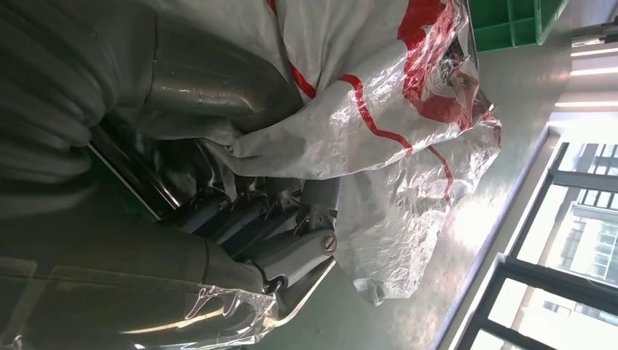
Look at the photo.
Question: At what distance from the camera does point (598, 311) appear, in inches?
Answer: Estimated at 65.1 inches.

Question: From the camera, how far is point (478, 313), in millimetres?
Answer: Roughly 1862 millimetres from the viewpoint.

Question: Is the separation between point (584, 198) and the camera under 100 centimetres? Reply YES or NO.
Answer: NO

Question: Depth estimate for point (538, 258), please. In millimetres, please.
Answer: I'd say 2091 millimetres.

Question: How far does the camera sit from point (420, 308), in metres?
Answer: Around 0.457 metres.

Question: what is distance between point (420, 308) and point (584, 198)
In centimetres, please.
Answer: That's roughly 275.6 centimetres.

